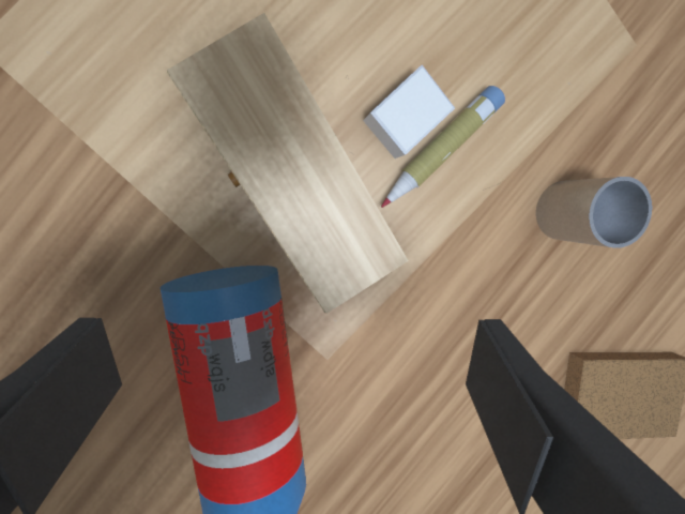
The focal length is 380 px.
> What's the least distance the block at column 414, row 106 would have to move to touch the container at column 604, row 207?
approximately 8.7 cm
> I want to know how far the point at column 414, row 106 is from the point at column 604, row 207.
approximately 14.3 cm
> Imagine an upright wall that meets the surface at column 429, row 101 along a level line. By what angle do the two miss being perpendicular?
approximately 0°
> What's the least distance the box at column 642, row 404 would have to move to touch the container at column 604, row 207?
approximately 8.2 cm
